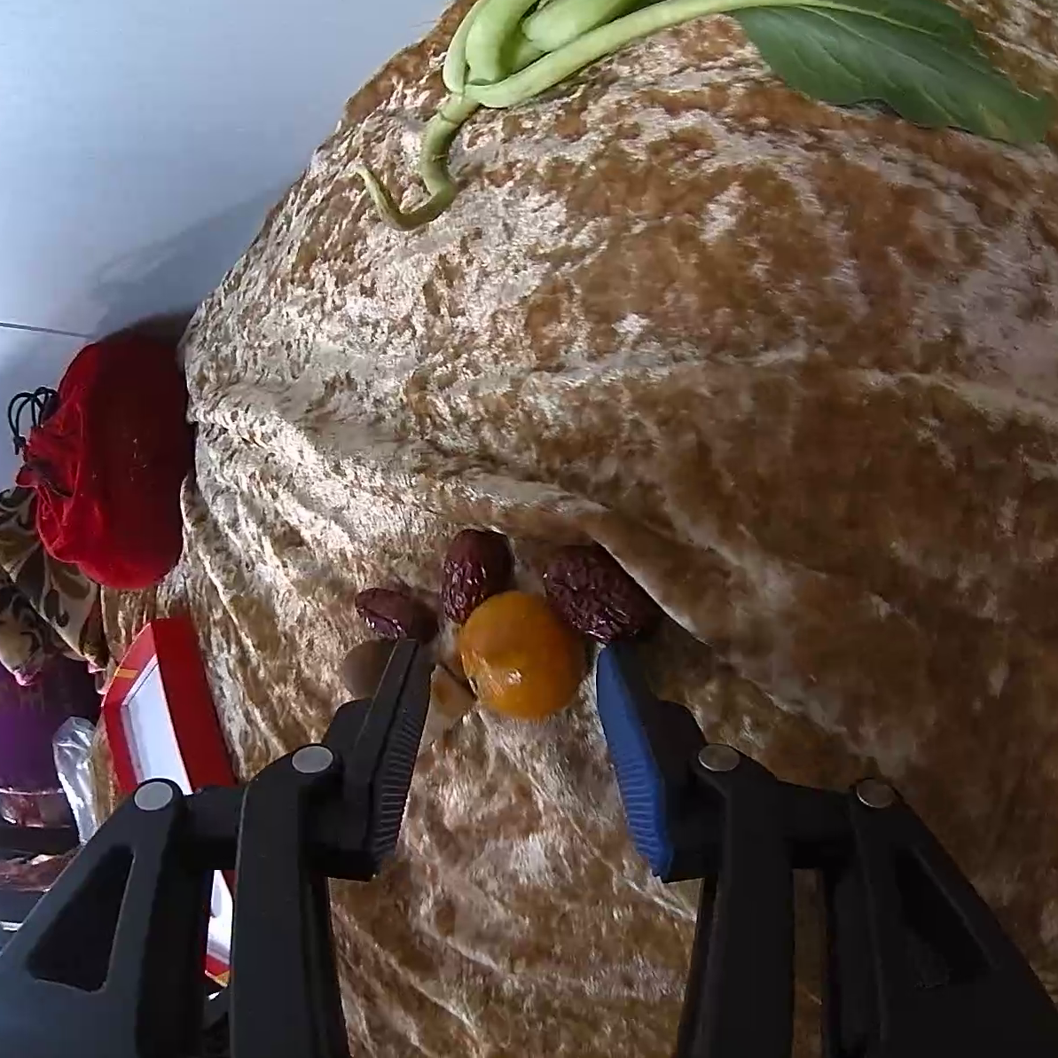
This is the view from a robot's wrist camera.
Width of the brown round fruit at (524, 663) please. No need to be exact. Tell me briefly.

The brown round fruit at (524, 663): about 0.03m.

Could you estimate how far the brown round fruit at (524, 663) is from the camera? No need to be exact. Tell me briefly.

The brown round fruit at (524, 663) sits about 0.12m away.

